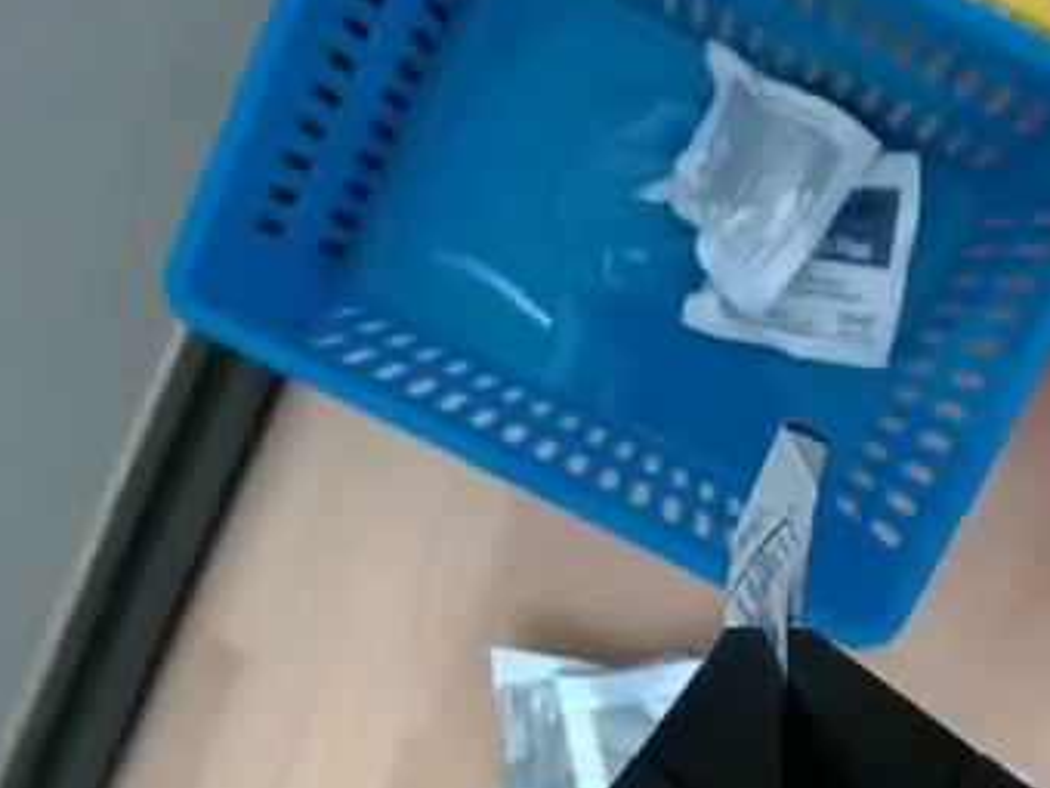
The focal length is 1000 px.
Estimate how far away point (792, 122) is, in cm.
21.5
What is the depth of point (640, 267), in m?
0.23
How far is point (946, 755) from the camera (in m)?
0.07
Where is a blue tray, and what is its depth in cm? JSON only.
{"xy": [427, 258], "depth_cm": 23.0}
